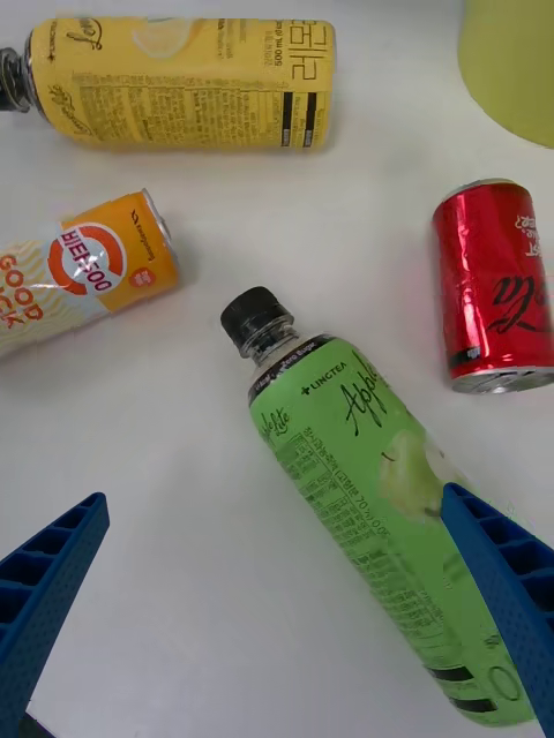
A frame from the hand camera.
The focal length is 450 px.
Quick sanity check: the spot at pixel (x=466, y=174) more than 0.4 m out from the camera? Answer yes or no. No
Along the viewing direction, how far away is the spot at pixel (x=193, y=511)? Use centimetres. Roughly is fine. 24 cm
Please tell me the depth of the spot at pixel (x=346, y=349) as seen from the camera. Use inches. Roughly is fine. 8 in
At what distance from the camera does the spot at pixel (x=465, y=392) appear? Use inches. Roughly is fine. 10 in
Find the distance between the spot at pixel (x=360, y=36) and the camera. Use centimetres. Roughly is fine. 32 cm
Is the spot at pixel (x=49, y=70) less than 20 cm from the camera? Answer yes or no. No
